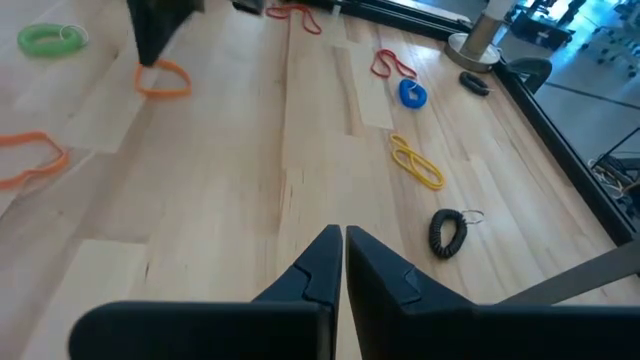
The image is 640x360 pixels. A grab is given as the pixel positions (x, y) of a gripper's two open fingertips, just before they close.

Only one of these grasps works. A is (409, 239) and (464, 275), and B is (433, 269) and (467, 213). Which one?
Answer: B

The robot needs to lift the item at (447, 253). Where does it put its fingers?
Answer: [[419, 217], [471, 250]]

